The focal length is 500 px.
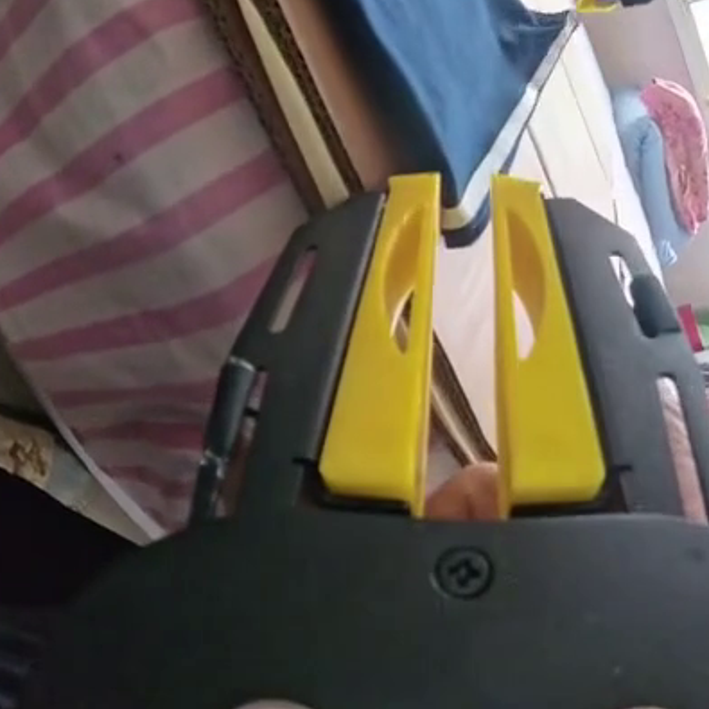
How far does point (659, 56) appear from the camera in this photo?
89.97 inches

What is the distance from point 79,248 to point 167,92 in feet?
0.434

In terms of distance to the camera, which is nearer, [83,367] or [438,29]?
[438,29]

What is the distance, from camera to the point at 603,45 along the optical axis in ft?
7.730

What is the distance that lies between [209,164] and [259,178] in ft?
0.100

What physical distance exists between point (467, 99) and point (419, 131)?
9.5 cm

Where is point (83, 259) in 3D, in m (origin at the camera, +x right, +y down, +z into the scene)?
(-0.189, -0.052, 0.327)

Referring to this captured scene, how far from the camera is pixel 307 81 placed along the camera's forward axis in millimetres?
225

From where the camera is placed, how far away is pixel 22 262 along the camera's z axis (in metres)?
0.372

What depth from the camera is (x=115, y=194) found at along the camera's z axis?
0.281 m

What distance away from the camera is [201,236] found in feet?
0.939

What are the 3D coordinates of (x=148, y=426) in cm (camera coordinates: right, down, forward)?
(-17.9, 7.0, 43.9)

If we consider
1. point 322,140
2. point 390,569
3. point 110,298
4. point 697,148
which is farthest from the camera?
point 697,148

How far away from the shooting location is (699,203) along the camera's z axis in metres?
2.224

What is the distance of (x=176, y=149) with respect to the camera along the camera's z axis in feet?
0.865

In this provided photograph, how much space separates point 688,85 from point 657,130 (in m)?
0.804

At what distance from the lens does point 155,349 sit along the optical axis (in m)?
0.350

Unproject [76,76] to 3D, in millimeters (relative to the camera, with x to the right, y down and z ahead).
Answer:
(-170, -143, 243)

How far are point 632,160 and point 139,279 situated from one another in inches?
99.60

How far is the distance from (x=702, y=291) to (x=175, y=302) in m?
3.733

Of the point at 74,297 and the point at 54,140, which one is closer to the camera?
the point at 54,140

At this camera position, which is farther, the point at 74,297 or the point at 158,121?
the point at 74,297

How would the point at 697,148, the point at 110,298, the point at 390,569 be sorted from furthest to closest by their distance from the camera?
the point at 697,148 → the point at 110,298 → the point at 390,569
